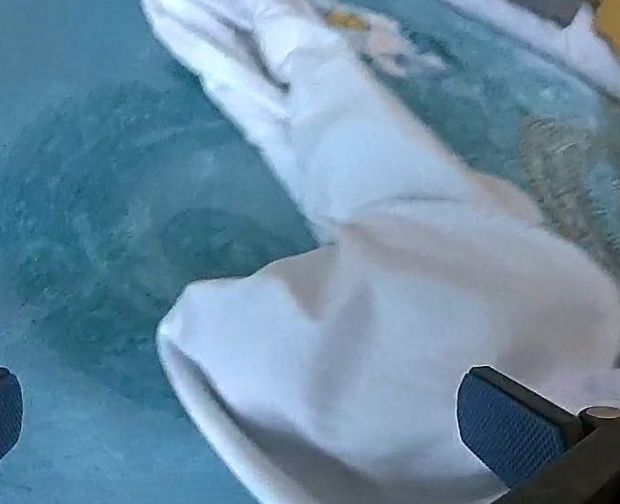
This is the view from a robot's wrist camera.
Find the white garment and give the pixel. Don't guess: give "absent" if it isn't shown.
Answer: 363,254
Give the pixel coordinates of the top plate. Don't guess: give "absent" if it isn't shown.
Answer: absent
